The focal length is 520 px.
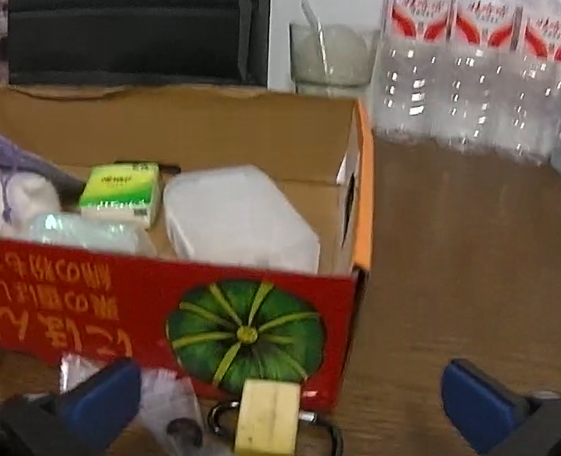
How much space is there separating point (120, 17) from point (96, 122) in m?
0.113

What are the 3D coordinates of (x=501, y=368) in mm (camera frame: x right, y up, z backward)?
(107, -68, -230)

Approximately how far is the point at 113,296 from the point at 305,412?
0.287 ft

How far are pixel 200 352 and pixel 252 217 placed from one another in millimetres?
91

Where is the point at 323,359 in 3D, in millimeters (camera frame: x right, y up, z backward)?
(16, -48, -187)

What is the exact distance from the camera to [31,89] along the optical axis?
1.282 ft

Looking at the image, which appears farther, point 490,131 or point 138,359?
point 490,131

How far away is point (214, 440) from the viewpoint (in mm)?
185

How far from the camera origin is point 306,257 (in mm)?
251

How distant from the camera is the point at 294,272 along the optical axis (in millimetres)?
170

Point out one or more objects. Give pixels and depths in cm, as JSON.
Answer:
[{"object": "orange cardboard box", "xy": [112, 297], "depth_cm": 18.5}, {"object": "cream padlock", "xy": [267, 424], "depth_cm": 18.0}]

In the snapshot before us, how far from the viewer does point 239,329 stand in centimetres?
18.5

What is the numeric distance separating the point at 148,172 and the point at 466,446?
27.1 centimetres

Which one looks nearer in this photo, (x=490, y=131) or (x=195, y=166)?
(x=195, y=166)

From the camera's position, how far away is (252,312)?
180 millimetres

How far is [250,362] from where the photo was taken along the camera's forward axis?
193 mm

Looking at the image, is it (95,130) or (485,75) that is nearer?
(95,130)

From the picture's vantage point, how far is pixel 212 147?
0.399 m
